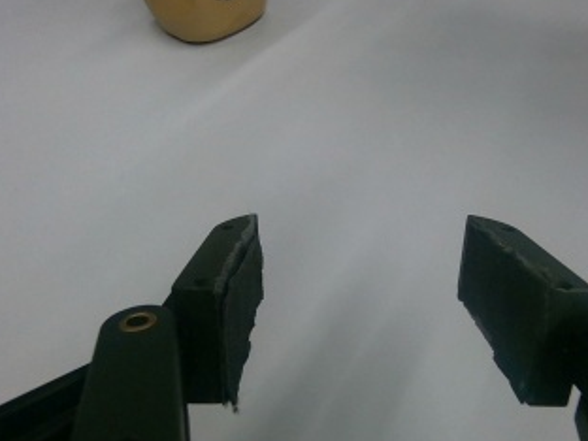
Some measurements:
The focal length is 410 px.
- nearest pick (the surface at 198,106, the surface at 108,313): The surface at 108,313.
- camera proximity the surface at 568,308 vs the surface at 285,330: The surface at 568,308.
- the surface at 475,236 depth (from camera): 9.2 centimeters.
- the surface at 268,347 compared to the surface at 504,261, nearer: The surface at 504,261.
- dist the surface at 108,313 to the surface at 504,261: 16.1 centimeters.
